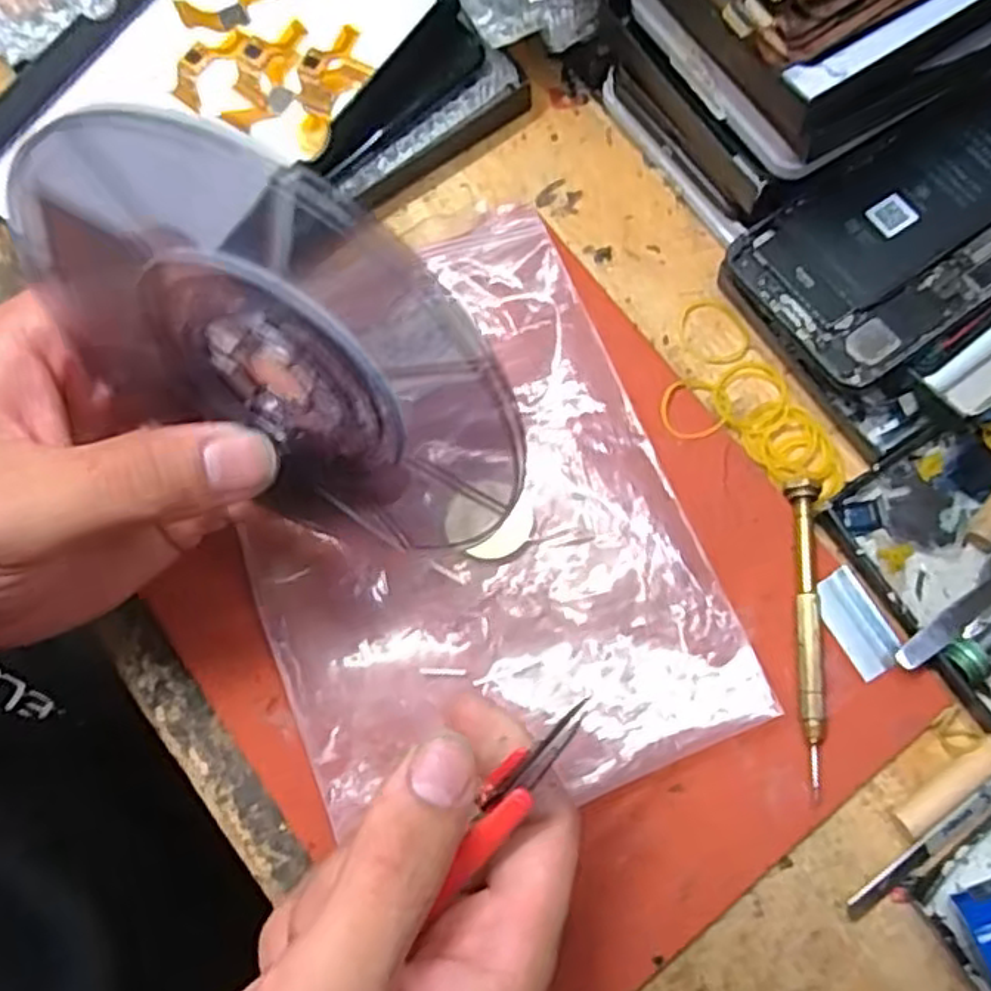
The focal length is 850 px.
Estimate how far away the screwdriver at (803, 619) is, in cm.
29.8
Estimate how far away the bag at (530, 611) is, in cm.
30.0
